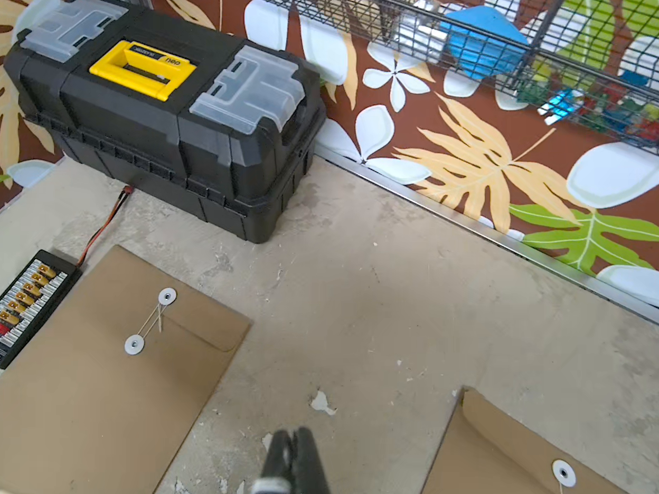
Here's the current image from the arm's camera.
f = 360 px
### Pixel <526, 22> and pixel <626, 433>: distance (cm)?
45.0

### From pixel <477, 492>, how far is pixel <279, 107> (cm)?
45.5

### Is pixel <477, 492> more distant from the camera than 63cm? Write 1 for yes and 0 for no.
0

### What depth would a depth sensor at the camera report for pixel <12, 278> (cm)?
45.7

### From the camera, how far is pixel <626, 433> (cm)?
46.3

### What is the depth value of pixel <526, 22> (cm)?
39.3

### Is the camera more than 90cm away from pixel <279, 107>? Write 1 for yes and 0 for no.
0

